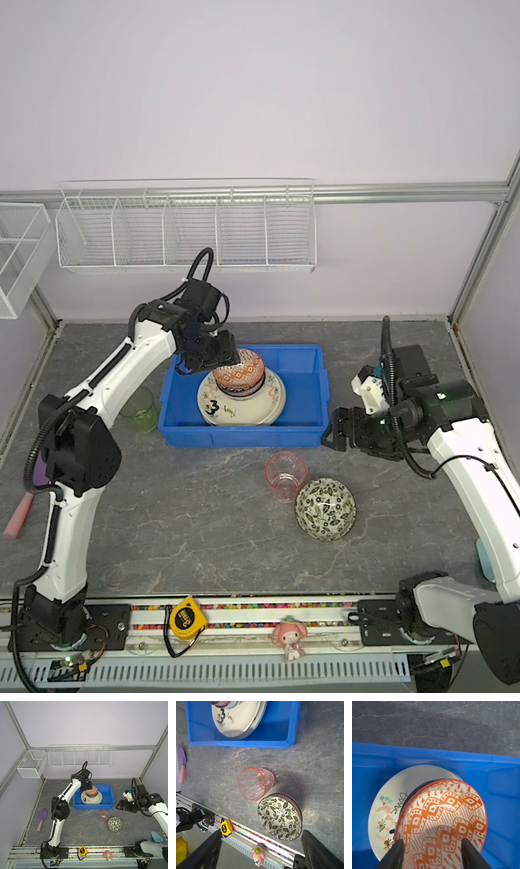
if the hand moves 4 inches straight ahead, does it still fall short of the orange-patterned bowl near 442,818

No

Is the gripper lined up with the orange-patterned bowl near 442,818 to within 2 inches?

Yes

